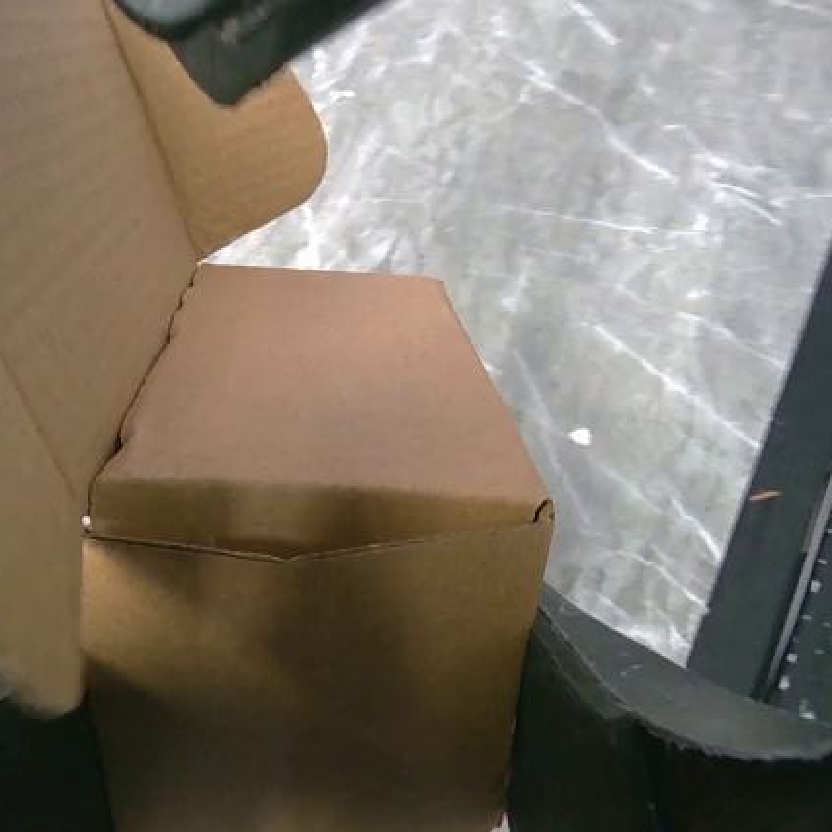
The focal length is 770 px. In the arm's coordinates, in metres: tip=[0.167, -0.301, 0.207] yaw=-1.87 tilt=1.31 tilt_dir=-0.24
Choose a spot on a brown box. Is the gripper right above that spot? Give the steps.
Brown box: pixel (290, 604)
Spot straight below the gripper: (328, 564)
Error right in the image ≈ 0.010 m (measured parallel to the ground, though from here the point appears left of the landing spot)
Error up in the image ≈ -0.022 m
Image right, in the arm's axes = (cos(yaw), sin(yaw)) = (cos(-1.87), sin(-1.87)) = (-0.295, -0.956)
Image up, in the arm's axes = (-sin(yaw), cos(yaw)) = (0.956, -0.295)
Move = error right · image right + error up · image up = 0.010 · (-0.295, -0.956) + (-0.022) · (0.956, -0.295) = (-0.024, -0.003) m
New position = tip + move = (0.167, -0.301) + (-0.024, -0.003) = (0.143, -0.304) m
Distance to move = √((-0.024)² + (-0.003)²) = 0.024 m
Lined up (within 0.02 m)? 0.024 ≥ 0.02, so no
